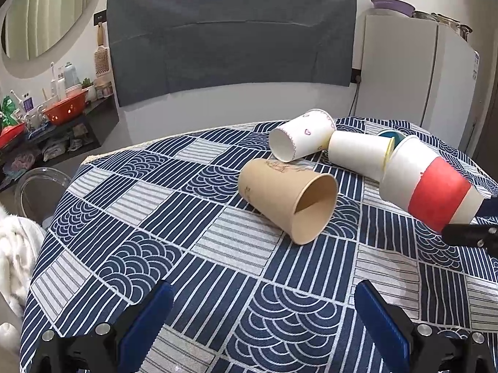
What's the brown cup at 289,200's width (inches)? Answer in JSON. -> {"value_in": 2.3}
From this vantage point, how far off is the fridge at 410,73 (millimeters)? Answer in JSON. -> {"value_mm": 689}
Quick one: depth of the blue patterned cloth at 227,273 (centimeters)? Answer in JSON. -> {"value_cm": 18.8}
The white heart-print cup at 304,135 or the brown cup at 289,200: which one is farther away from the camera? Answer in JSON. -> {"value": "white heart-print cup"}
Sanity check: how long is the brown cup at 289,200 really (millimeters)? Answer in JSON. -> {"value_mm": 102}
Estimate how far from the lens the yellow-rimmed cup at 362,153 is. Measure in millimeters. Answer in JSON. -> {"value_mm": 276}
